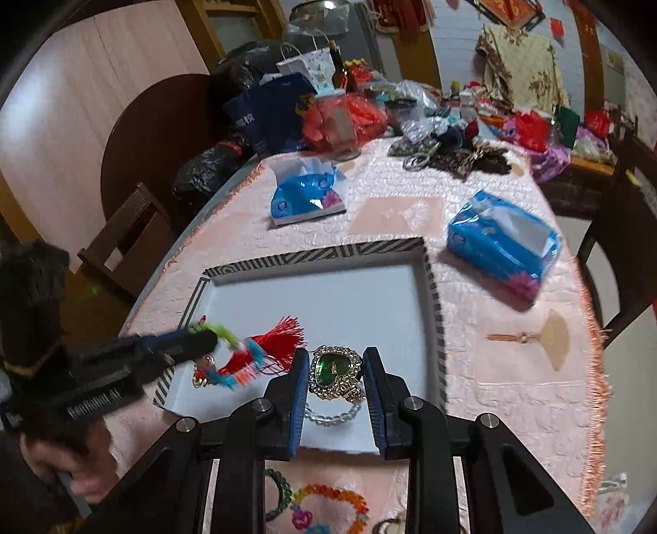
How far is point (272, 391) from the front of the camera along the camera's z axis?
3.53 inches

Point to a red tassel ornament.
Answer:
[275,341]

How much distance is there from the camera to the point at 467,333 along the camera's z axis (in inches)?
9.04

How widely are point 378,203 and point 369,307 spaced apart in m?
0.206

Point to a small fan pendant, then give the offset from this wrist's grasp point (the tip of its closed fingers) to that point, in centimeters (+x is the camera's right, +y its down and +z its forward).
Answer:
(534, 337), offset (21.0, 1.1, 6.8)

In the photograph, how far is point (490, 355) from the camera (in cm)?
20.7

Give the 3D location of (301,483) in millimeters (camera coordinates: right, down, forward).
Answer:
(-27, 178, 185)

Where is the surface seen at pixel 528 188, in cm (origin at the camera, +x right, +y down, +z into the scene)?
(36.5, -19.1, 33.2)

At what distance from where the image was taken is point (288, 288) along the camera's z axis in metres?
0.334

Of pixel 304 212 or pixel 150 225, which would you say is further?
pixel 150 225

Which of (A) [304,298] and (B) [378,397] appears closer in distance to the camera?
(B) [378,397]

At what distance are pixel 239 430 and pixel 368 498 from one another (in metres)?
0.177

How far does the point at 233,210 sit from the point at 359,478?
574 millimetres

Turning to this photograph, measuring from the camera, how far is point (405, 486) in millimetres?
161

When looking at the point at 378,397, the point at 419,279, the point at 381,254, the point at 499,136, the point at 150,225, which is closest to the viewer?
the point at 378,397

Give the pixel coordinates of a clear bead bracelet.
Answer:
[329,415]

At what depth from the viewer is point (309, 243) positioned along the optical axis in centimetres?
38.6

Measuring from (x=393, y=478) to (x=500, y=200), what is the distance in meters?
0.324

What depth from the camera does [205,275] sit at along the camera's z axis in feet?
1.207

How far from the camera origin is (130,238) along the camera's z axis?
715 mm
